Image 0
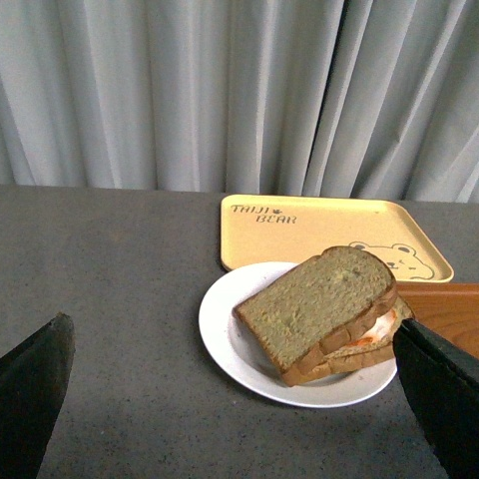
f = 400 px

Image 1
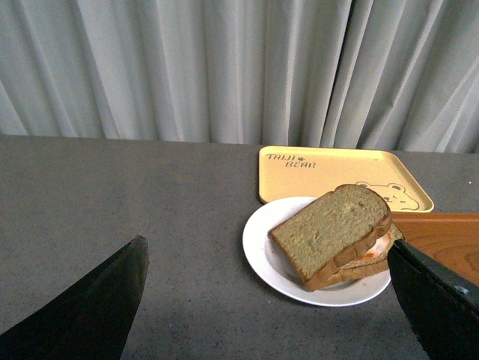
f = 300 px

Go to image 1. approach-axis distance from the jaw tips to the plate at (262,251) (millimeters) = 228
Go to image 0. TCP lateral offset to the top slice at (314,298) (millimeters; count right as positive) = 106
